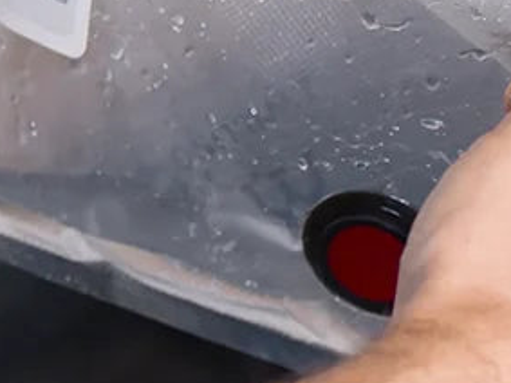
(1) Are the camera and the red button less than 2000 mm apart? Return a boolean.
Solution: True
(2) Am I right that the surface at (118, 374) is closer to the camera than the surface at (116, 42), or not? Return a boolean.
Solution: False
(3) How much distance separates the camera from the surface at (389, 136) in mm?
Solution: About 851 mm.
